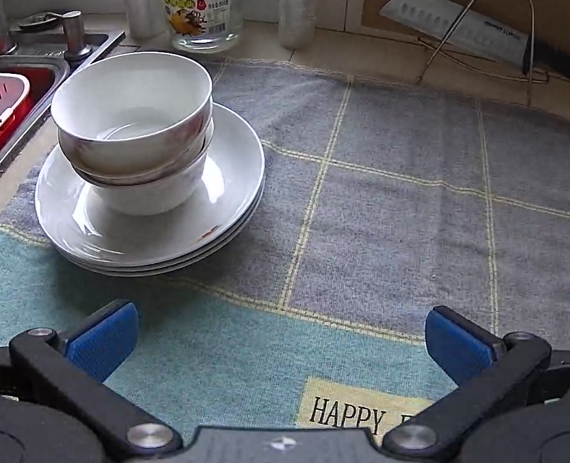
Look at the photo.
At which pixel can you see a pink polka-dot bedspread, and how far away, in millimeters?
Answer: Pink polka-dot bedspread not visible
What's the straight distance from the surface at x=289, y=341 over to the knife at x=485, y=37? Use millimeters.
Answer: Approximately 398mm
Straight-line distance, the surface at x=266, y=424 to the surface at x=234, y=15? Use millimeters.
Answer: Approximately 465mm
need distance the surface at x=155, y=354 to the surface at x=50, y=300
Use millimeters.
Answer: Approximately 97mm
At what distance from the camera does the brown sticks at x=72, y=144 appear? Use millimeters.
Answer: No brown sticks visible
